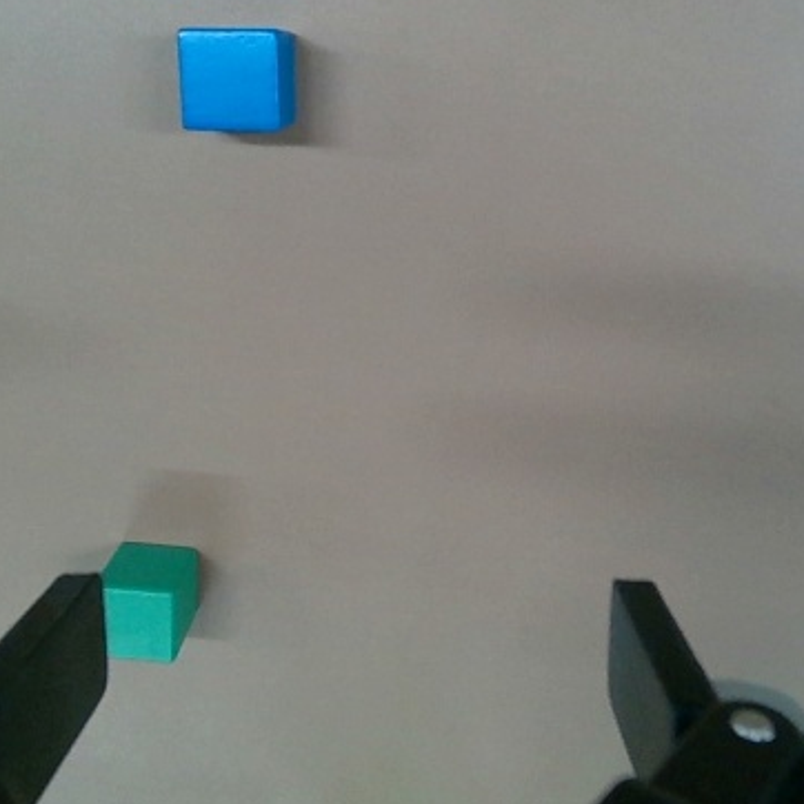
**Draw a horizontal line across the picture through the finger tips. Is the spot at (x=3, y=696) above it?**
No.

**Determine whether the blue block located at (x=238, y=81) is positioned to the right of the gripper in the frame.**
no

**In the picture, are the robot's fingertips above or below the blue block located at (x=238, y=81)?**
In the picture, the robot's fingertips are below the blue block located at (x=238, y=81).

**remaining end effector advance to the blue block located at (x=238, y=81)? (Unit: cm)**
Still 28.5 cm.

